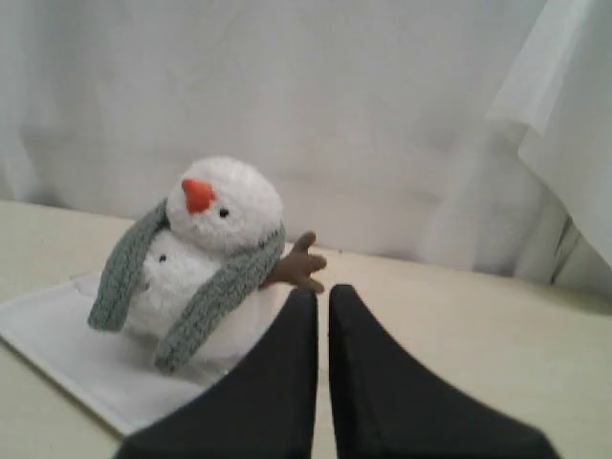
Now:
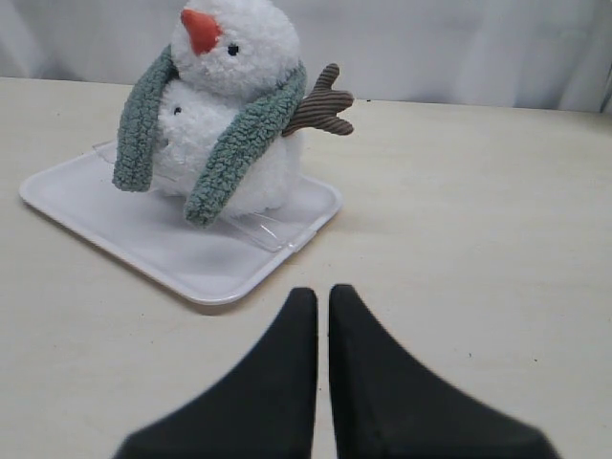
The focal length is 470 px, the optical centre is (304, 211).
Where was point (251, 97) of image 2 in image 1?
[234, 253]
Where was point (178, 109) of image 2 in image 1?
[163, 257]
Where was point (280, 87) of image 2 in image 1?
[261, 246]
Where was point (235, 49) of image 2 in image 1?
[226, 212]
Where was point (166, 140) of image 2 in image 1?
[147, 284]
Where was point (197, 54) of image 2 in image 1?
[190, 213]
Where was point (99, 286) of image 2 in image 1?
[53, 431]
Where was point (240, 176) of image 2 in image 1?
[213, 326]
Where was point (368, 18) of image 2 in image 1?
[344, 182]
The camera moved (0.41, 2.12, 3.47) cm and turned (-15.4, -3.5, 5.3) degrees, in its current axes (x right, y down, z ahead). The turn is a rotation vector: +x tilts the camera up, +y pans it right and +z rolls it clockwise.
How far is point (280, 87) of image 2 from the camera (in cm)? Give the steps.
Match in image 1: (261, 246)
Lens distortion: small
Without the rotation = (261, 246) rotated by (15.4, 3.5, -5.3) degrees = (287, 121)
Shift in y = 121 − 87 = 34 px
Pixels from centre = 121 − 211 = -90 px
Depth = (focal length × move down − pixels from centre × move ahead) ÷ shift = (470 × 2.12 − (-90) × 3.47) ÷ 34 = (996.4 − (-312.3)) ÷ 34 = 1308.7 ÷ 34 = 38.5 cm
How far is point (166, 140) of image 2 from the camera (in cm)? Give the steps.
Match in image 1: (147, 284)
Lens distortion: small
Without the rotation = (147, 284) rotated by (15.4, 3.5, -5.3) degrees = (181, 169)
Shift in y = 169 − 140 = 29 px
Pixels from centre = 169 − 211 = -42 px
Depth = (focal length × move down − pixels from centre × move ahead) ÷ shift = (470 × 2.12 − (-42) × 3.47) ÷ 29 = (996.4 − (-145.74)) ÷ 29 = 1142.14 ÷ 29 = 39.4 cm
